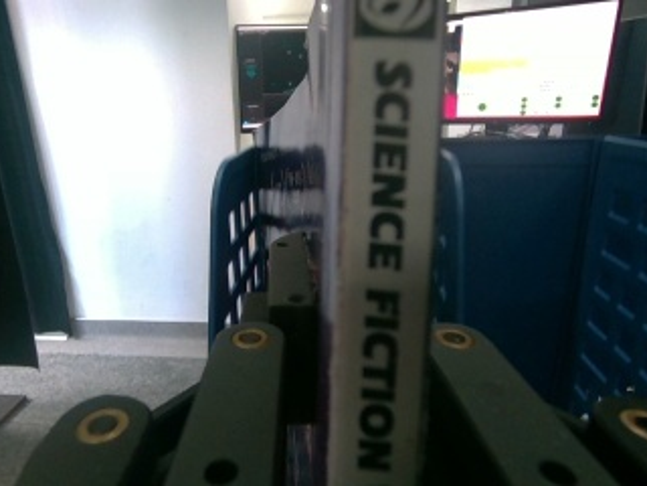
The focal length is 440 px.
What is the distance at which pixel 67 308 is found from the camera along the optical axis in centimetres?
174.7

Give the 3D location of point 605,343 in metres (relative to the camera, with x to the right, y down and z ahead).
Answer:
(0.129, 0.046, 0.211)

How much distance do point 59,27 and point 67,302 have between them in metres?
1.06

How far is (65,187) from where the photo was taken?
1.62 meters

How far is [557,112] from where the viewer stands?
148.8cm

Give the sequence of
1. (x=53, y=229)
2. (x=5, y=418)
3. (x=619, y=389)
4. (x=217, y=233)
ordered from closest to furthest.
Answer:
1. (x=217, y=233)
2. (x=619, y=389)
3. (x=5, y=418)
4. (x=53, y=229)

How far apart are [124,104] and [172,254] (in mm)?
585

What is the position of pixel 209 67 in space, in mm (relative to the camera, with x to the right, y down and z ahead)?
(-406, -620, 1525)

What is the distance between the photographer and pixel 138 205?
5.380ft

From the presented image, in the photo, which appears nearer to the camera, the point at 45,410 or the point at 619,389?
the point at 619,389

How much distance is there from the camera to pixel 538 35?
1443 mm

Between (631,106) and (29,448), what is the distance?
201.8 centimetres

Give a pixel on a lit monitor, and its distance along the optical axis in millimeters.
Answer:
(532, 61), 1470 millimeters

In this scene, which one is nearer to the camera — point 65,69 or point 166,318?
point 65,69

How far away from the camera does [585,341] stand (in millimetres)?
228

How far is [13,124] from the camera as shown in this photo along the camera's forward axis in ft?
4.83

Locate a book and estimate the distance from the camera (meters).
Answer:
(381, 252), 0.047 meters

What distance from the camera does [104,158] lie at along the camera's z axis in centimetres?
159.1

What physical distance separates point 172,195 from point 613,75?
150.4 cm
